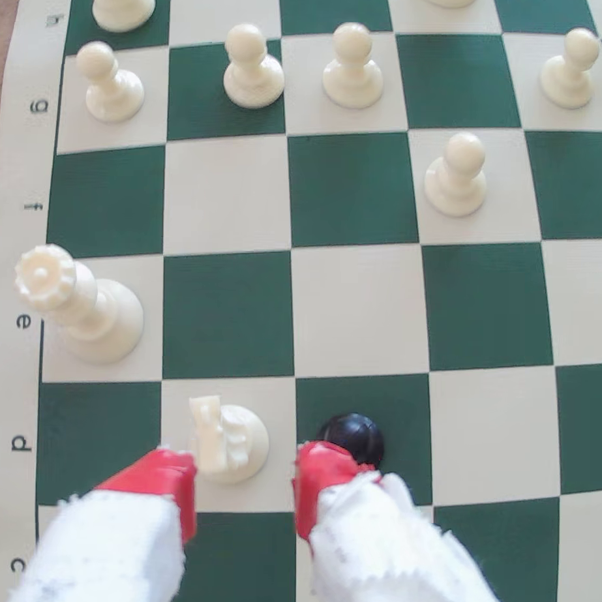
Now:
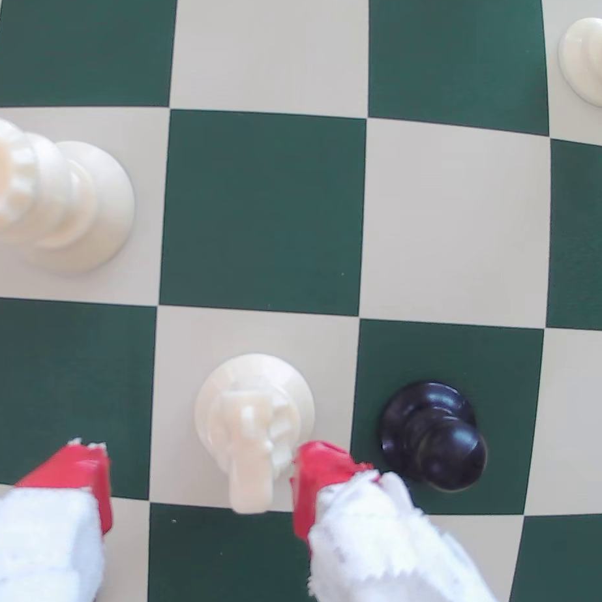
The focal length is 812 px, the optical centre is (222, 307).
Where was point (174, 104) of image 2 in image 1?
[166, 252]
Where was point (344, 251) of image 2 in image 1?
[281, 335]
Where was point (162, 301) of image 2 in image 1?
[164, 377]
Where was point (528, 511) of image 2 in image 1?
[436, 502]
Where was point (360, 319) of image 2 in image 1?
[296, 378]
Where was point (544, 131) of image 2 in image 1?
[415, 240]
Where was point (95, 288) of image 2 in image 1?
[121, 372]
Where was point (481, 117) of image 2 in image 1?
[370, 237]
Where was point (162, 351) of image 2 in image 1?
[165, 411]
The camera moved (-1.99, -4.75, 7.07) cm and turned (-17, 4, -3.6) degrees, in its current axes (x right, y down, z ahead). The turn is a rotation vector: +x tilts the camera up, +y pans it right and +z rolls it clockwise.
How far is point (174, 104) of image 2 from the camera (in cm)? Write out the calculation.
Match in image 1: (166, 252)
Lens distortion: too large to triangulate
Depth ≈ 14.9 cm
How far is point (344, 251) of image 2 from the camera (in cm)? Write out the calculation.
Match in image 1: (281, 335)
Lens distortion: small
Without the rotation = (281, 335) rotated by (17, -4, 3.6) degrees = (231, 91)
Disparity in y = 91 - 251 = -160 px
Pixels from centre = 91 - 307 = -216 px
Depth = (focal length * move down - pixels from centre * move ahead) / disparity = (812 * (-4.75) - (-216) * 7.07) / (-160) = (-3857 - (-1527.12)) / (-160) = -2329.88 / (-160) = 14.6 cm
